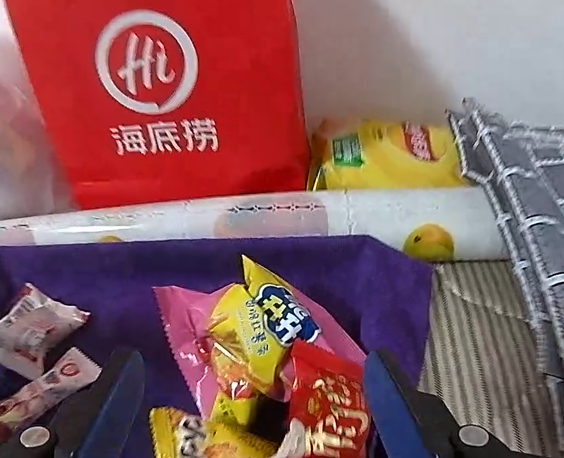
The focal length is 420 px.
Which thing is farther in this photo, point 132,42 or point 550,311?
point 132,42

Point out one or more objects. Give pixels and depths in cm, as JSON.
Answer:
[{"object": "red paper bag", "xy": [153, 48], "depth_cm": 27.8}, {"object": "red packet", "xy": [329, 420], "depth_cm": 16.5}, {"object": "yellow chips bag", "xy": [386, 157], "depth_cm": 35.6}]

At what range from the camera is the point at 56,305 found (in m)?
0.286

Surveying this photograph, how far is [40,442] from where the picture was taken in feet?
0.211

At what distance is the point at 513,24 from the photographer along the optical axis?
0.357 meters

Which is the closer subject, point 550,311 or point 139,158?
point 550,311

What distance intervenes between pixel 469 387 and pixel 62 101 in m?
0.378

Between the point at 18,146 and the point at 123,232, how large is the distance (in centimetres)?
16.7

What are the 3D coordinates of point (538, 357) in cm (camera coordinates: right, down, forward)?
(16.4, 7.8, 21.8)

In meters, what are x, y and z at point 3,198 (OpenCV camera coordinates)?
(-0.274, -0.034, 0.345)

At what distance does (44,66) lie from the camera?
0.941 feet

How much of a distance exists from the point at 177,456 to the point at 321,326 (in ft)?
0.318

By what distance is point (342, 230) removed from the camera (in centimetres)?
29.7

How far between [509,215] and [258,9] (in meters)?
0.234

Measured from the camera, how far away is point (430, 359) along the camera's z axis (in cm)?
24.9

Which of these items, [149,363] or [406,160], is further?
[406,160]

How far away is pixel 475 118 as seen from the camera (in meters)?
0.297

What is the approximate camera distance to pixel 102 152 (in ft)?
1.115
